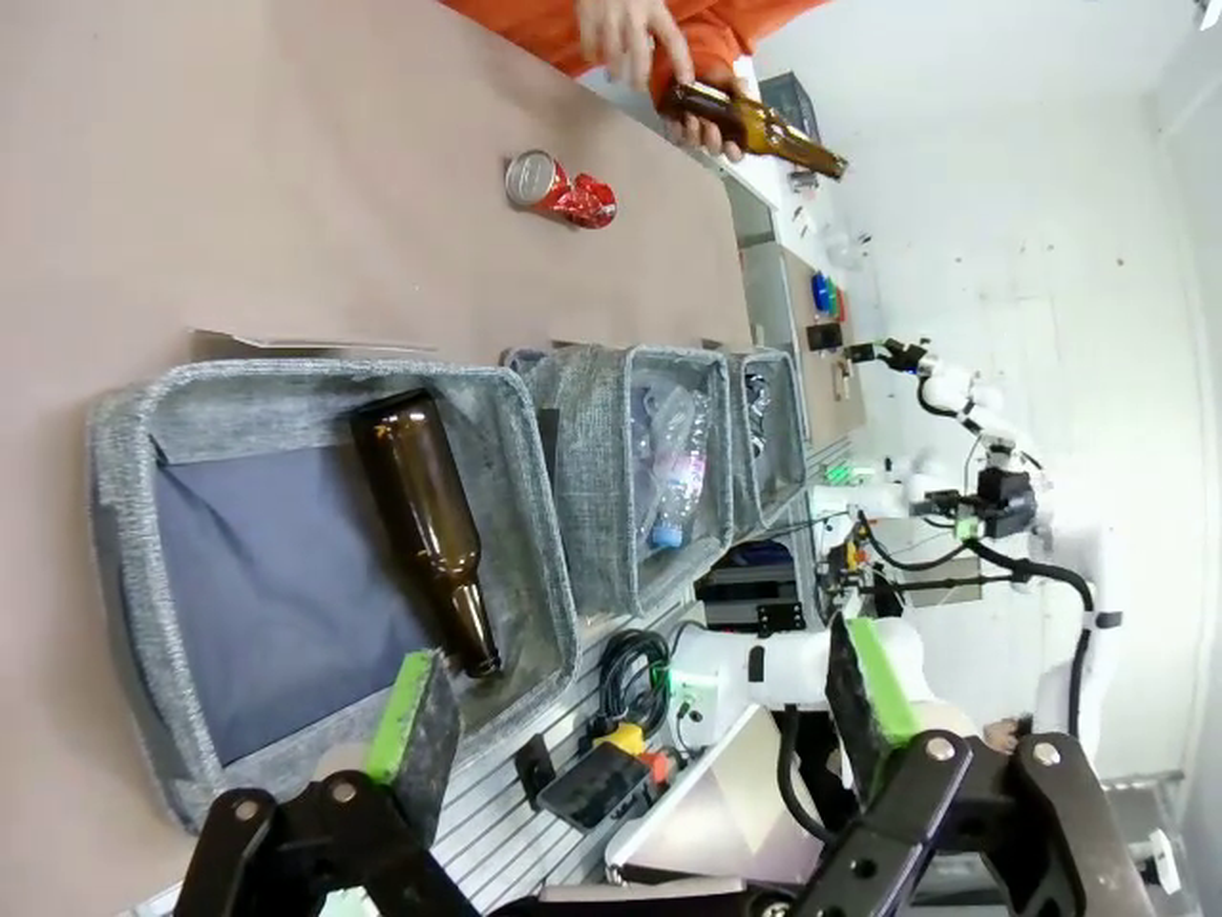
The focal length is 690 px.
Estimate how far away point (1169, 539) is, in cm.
275.0
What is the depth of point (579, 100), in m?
0.722
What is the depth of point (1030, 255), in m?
2.850
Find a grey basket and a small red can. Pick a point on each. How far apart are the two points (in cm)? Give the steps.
Grey basket: pixel (579, 386), depth ≈ 52.4 cm
Small red can: pixel (541, 186), depth ≈ 57.0 cm
Difference in the image plane ≈ 18.9 cm
Depth difference = 57.0 - 52.4 = 4.6 cm
Distance = sqrt(difference in the image plane^2 + depth difference^2) = sqrt(18.9^2 + 4.6^2) = 19.5 cm
